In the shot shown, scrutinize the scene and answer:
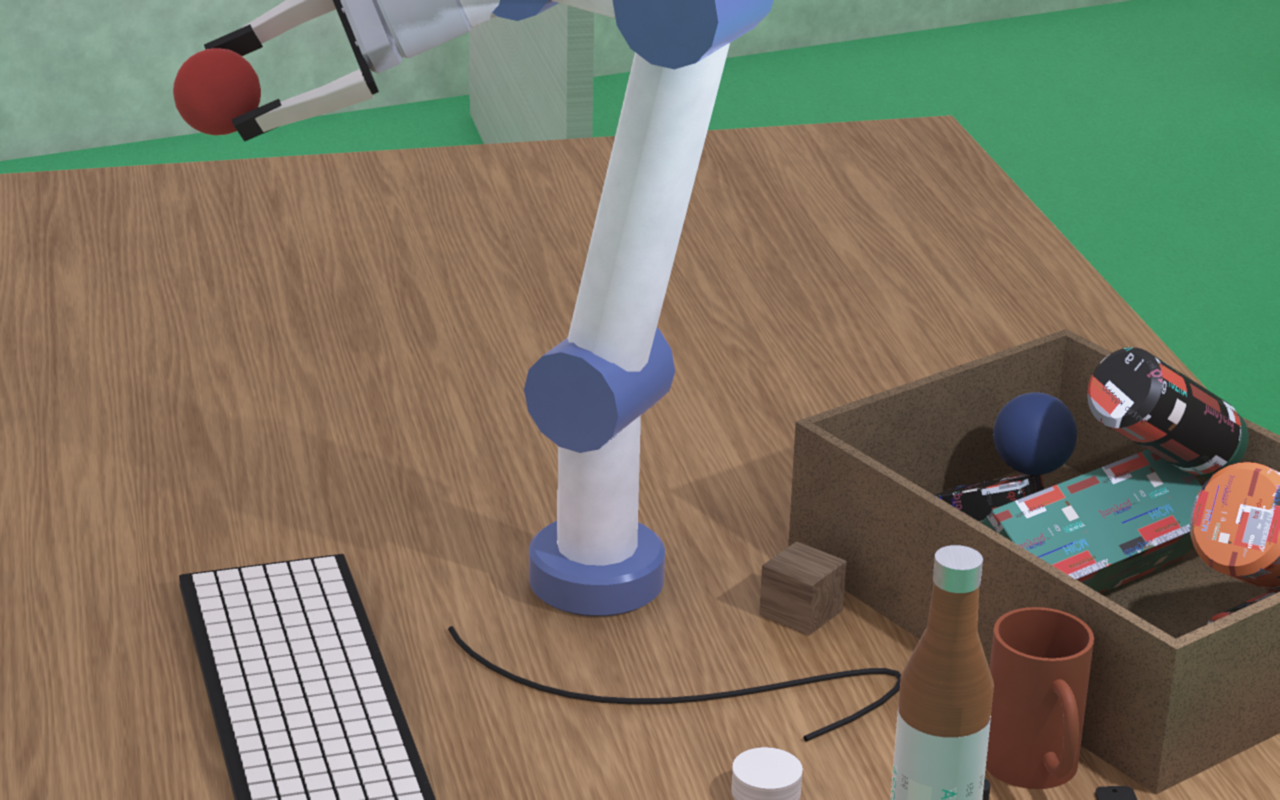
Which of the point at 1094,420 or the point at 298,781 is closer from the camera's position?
the point at 298,781

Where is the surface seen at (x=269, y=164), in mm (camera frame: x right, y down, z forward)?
(-404, -257, 2758)

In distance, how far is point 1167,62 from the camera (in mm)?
5009

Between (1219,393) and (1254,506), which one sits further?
(1219,393)

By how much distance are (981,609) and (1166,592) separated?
0.695 ft

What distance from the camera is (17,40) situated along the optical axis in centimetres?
433.2

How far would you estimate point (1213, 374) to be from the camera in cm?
377.6

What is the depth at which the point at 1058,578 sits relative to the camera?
1.788m

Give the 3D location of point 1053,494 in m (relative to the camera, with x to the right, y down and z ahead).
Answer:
(0.318, 0.073, 1.944)

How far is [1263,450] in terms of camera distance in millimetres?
1994

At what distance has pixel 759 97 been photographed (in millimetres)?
4780

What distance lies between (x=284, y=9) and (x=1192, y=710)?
2.877 feet

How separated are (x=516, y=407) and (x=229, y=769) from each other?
0.599m

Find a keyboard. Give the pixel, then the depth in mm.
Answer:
(300,684), 1836 mm

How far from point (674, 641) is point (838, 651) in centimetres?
12.5

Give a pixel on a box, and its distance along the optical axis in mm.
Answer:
[1106, 521], 1948 mm

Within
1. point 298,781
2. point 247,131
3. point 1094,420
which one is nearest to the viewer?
point 298,781

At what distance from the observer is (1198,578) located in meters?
2.020

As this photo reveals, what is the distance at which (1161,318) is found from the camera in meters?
3.947
